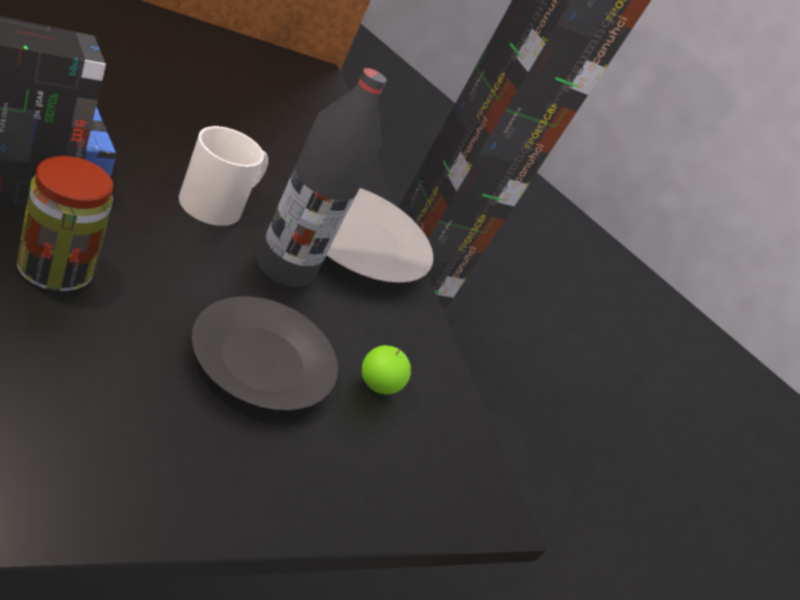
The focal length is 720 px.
what depth is the plate near (381, 241) at
Give it in millimetres. Reply in plain English. Measured from the camera, the plate near (381, 241) is 1194 millimetres away.
the bottle how wide
Give it in millimetres. Reply in plain English. The true width of the bottle is 84 millimetres.
Not the length, the width: how wide is the mug? Give it in millimetres. Reply in plain English. Side to side, the width of the mug is about 88 millimetres.
distance camera the bottle
Give it in millimetres. Reply in plain English. The estimated depth of the bottle from the camera is 908 millimetres.
How long would the bottle be if I held it up to a ruler? Give it in millimetres. Reply in plain English. From one end to the other, the bottle is roughly 315 millimetres.
